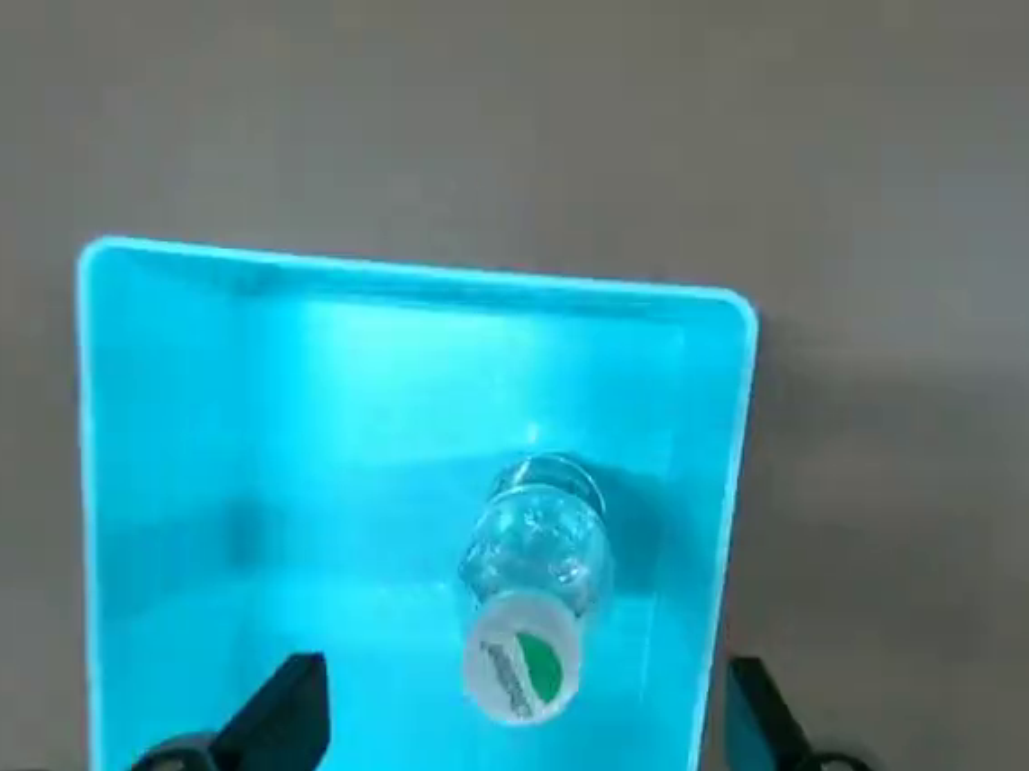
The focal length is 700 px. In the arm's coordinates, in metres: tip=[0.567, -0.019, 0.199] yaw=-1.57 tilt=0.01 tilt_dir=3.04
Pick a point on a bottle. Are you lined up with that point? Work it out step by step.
Bottle: pixel (537, 559)
Going straight down, the gripper lands at: (537, 622)
Error right in the picture: about -0.003 m
Error up in the picture: about 0.002 m
Picture right, in the arm's axes = (cos(yaw), sin(yaw)) = (cos(-1.57), sin(-1.57)) = (0.001, -1.000)
Picture up, in the arm's axes = (-sin(yaw), cos(yaw)) = (1.000, 0.001)
Move = error right * picture right + error up * picture up = -0.003 * (0.001, -1.000) + 0.002 * (1.000, 0.001) = (0.002, 0.003) m
New position = tip + move = (0.567, -0.019) + (0.002, 0.003) = (0.569, -0.016) m
Length of the move = sqrt(0.002^2 + 0.003^2) = 0.004 m
Lined up (within 0.02 m)? 0.004 < 0.02, so yes
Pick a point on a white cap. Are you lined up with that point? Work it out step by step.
White cap: pixel (521, 649)
Going straight down, the gripper lands at: (537, 622)
Error right in the picture: about -0.004 m
Error up in the picture: about -0.006 m
Picture right, in the arm's axes = (cos(yaw), sin(yaw)) = (cos(-1.57), sin(-1.57)) = (0.001, -1.000)
Picture up, in the arm's axes = (-sin(yaw), cos(yaw)) = (1.000, 0.001)
Move = error right * picture right + error up * picture up = -0.004 * (0.001, -1.000) + (-0.006) * (1.000, 0.001) = (-0.006, 0.004) m
New position = tip + move = (0.567, -0.019) + (-0.006, 0.004) = (0.561, -0.015) m
Length of the move = sqrt((-0.006)^2 + 0.004^2) = 0.007 m
Lined up (within 0.02 m)? 0.007 < 0.02, so yes
